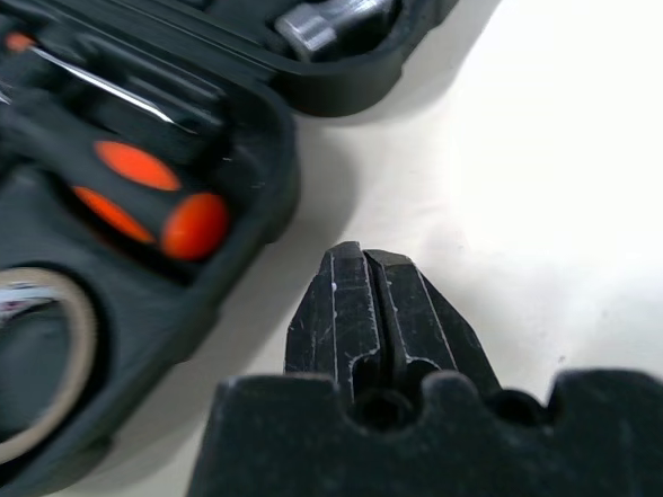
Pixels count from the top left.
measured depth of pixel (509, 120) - 15.2 cm
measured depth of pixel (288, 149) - 13.3 cm
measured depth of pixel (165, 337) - 11.9 cm
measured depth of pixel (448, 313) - 7.5 cm
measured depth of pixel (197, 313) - 12.2 cm
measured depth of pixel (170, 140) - 15.3 cm
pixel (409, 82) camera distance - 16.3 cm
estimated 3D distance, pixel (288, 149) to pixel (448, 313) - 7.8 cm
